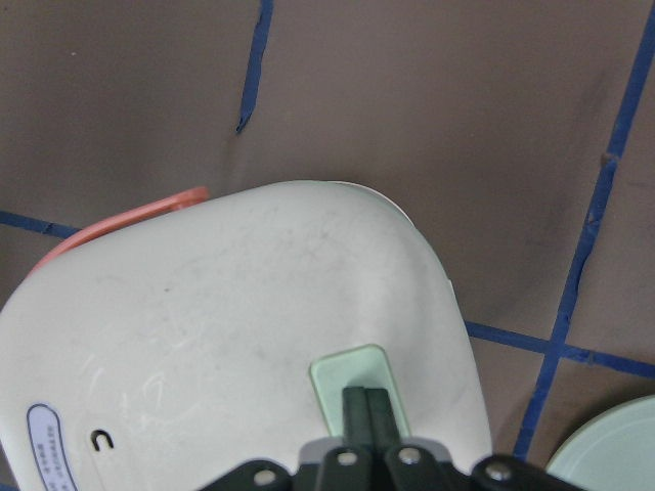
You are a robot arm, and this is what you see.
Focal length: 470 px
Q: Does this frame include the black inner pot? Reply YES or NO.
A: NO.
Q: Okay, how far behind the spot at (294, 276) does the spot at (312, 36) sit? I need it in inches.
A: 6.5
